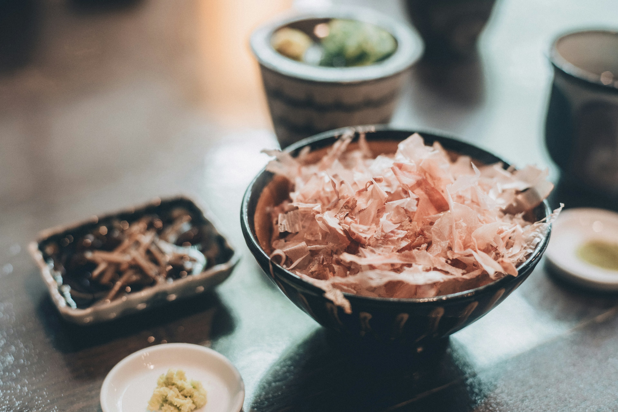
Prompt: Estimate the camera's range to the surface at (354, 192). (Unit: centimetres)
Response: 33.1 centimetres

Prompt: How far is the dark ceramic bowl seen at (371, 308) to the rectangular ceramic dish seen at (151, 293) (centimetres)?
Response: 11.8 centimetres

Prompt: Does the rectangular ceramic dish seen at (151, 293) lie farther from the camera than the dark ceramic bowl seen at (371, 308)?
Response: yes

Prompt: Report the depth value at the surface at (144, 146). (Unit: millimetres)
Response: 498 millimetres

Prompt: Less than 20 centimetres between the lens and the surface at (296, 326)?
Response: no

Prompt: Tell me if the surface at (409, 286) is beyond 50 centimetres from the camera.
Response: no

